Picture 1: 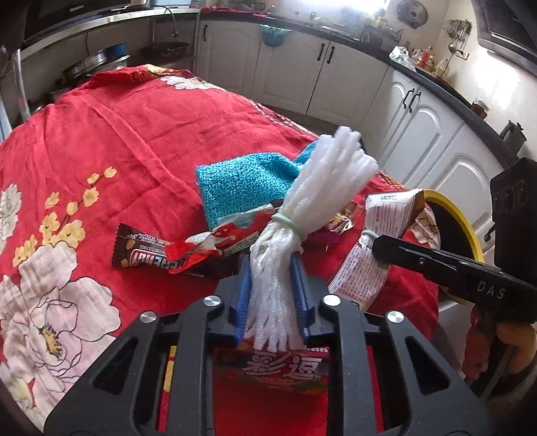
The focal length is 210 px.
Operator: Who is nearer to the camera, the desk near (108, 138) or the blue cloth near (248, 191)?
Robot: The blue cloth.
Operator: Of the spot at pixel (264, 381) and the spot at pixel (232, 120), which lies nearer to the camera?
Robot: The spot at pixel (264, 381).
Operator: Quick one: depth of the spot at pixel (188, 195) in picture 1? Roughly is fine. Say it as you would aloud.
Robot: Seven inches.
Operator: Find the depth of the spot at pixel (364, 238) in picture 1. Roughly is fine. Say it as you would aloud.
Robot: Six inches.
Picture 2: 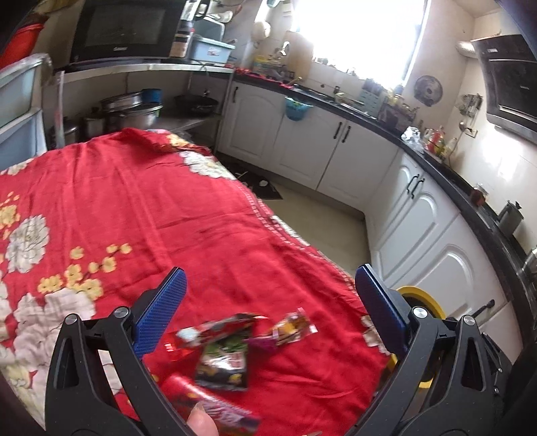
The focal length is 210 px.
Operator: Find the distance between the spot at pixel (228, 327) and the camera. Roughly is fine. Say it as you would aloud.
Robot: Seven inches.
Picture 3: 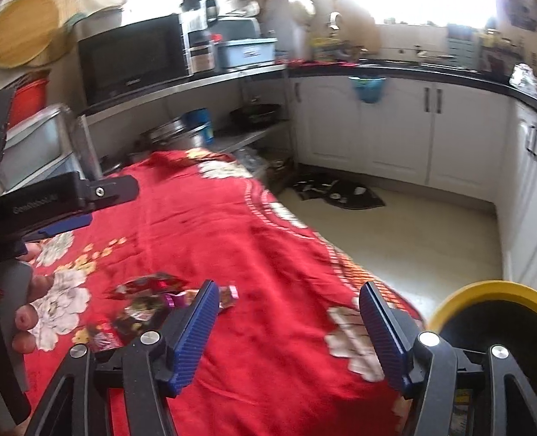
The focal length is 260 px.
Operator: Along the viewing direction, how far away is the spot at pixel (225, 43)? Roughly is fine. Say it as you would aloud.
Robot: Forty-three inches.
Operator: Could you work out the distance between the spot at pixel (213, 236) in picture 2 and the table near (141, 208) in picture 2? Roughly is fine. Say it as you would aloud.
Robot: Five inches.
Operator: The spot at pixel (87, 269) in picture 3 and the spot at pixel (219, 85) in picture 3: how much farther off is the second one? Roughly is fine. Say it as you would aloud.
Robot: Forty-six inches.
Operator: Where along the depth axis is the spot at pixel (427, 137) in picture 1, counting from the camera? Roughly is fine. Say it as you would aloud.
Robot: Twenty-five inches.
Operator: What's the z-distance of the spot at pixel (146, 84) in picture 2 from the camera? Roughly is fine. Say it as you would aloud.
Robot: Thirty-seven inches.
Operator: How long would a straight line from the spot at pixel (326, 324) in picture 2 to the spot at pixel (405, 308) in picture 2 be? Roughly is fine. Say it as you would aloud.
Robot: Eight inches.
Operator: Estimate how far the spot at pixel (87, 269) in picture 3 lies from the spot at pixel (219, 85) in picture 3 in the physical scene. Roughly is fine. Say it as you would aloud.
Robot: Fifty-nine inches.
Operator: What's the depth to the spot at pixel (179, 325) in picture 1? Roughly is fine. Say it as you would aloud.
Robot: Three inches.
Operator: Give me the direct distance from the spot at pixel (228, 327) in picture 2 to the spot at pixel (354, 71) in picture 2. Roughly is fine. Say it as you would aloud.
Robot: Eighty inches.
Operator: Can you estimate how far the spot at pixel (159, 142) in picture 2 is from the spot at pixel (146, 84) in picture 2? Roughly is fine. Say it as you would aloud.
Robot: Thirty-nine inches.
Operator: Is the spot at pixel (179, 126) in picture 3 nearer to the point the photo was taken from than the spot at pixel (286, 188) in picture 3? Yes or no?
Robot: Yes.
